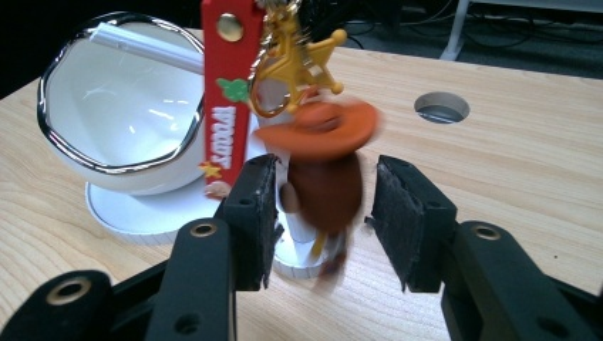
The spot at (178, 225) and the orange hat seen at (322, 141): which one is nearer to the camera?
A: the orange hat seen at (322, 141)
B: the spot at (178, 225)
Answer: A: the orange hat seen at (322, 141)
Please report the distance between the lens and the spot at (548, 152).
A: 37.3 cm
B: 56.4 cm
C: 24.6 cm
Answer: C: 24.6 cm
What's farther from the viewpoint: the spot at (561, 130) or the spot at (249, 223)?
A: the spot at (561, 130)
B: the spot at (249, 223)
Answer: A: the spot at (561, 130)
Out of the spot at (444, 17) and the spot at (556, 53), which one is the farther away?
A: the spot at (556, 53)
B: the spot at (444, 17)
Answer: B: the spot at (444, 17)
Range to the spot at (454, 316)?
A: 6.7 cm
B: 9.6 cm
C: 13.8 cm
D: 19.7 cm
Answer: A: 6.7 cm
